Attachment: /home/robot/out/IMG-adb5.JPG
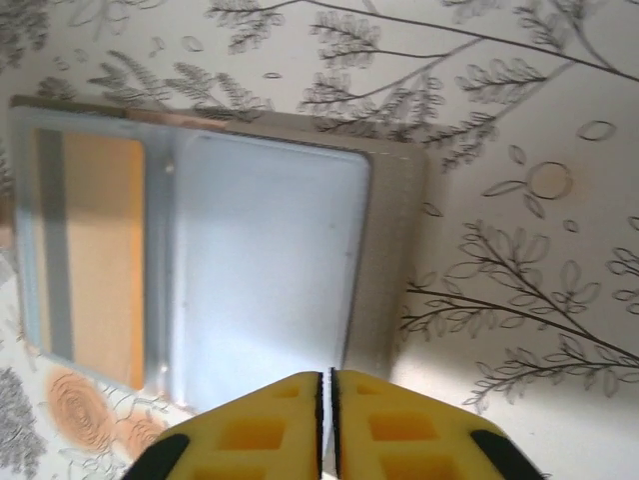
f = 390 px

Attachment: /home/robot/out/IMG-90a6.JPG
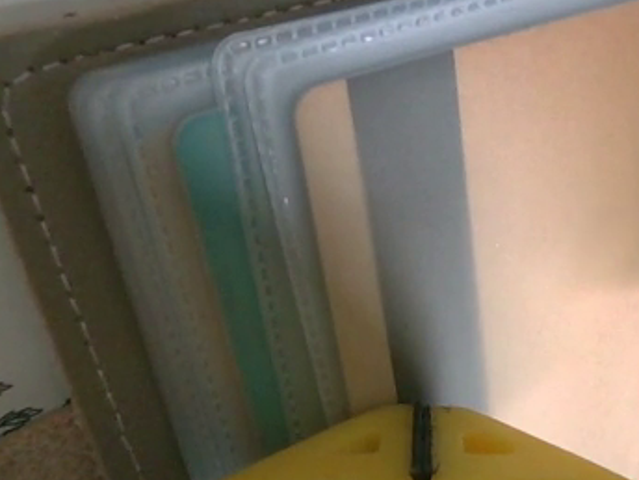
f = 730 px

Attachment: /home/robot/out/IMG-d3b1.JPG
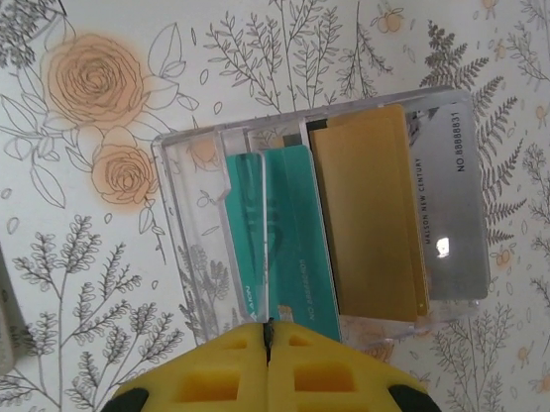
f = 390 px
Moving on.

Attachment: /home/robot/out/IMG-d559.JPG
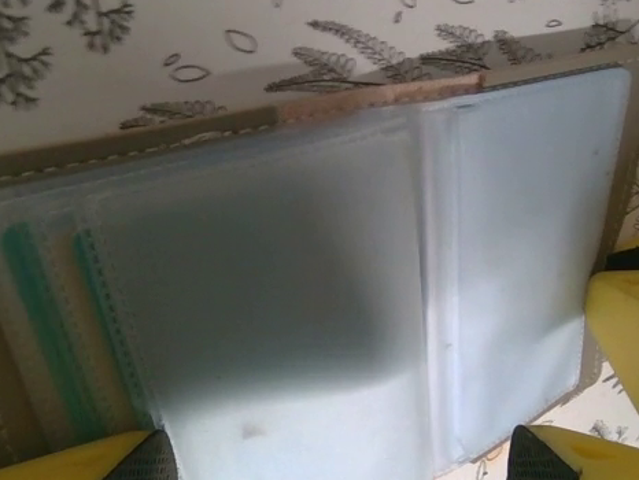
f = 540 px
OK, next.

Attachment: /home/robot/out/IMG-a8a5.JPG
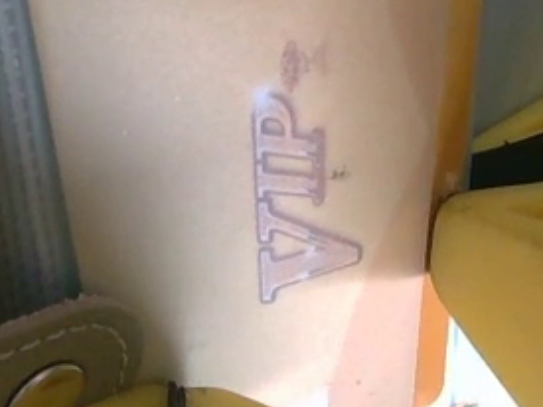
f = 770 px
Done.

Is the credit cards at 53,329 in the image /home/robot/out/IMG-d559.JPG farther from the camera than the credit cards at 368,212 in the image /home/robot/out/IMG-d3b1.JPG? no
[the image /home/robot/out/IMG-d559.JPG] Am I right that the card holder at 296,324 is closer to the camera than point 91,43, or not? no
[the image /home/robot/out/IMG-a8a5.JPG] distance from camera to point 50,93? 0.068 m
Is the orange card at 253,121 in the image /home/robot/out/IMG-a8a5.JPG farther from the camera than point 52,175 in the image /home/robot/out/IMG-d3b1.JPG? no
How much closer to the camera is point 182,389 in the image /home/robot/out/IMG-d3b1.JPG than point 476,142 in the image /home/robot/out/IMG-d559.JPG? 0.047 m
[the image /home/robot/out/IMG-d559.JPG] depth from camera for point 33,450 0.091 m
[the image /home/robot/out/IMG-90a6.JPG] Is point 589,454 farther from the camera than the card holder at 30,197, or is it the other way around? point 589,454
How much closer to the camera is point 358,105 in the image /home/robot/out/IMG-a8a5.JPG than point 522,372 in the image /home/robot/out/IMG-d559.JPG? 0.058 m
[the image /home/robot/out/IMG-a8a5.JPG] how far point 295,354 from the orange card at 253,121 0.035 m
